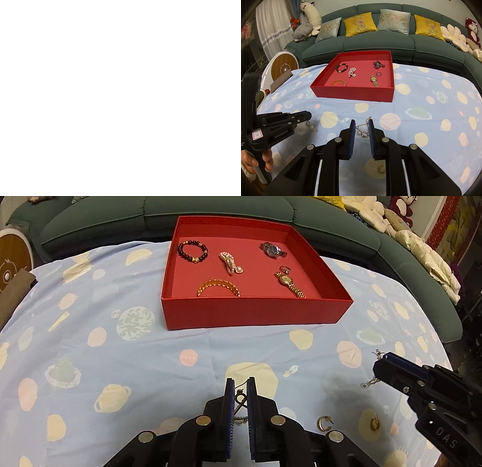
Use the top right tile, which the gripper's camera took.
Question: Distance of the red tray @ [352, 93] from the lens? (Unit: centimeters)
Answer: Roughly 23.4 centimeters from the viewpoint.

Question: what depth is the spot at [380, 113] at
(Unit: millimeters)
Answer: That's 213 millimeters.

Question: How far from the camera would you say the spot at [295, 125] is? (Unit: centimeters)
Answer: Estimated at 13.1 centimeters.

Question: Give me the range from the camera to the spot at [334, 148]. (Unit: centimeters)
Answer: Looks like 6.6 centimeters.

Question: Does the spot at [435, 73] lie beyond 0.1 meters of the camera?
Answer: Yes

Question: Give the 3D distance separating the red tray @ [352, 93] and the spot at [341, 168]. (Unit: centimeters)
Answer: Around 17.7 centimeters, point to point.

